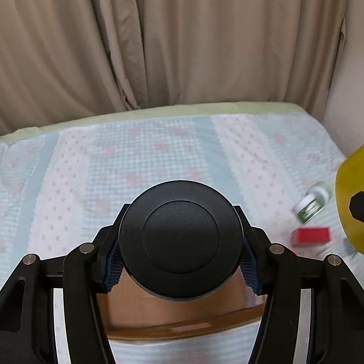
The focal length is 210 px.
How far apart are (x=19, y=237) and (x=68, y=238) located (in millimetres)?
174

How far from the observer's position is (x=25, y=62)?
0.52m

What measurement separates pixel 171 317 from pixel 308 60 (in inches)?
43.11

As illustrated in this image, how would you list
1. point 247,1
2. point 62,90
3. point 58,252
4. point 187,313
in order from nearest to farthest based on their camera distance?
point 187,313
point 58,252
point 247,1
point 62,90

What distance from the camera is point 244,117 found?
74.2 cm

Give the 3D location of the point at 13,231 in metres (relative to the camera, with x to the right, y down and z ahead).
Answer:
(-0.489, 0.163, 0.440)

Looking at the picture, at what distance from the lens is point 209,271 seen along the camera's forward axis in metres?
0.08

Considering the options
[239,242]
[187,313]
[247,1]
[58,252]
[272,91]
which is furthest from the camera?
[272,91]

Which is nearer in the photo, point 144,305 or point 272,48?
point 144,305

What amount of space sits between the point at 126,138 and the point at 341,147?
977mm

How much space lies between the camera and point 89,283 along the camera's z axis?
6.1 cm

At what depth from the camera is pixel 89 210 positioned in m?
0.51

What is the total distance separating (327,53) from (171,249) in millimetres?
1040

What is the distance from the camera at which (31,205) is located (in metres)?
0.50

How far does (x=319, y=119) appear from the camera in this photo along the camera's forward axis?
86.7cm

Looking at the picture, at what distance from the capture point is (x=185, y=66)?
2.334 ft

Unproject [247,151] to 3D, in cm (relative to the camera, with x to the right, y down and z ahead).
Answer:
(21.1, -9.5, 63.7)

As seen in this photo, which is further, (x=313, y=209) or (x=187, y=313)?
(x=313, y=209)

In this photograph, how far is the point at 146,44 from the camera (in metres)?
0.65

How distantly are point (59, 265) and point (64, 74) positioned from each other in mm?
812

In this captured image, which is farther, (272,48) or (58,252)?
(272,48)

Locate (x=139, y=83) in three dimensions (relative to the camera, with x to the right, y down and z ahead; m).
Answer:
(-0.180, -0.413, 0.785)

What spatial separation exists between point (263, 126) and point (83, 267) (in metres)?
0.77
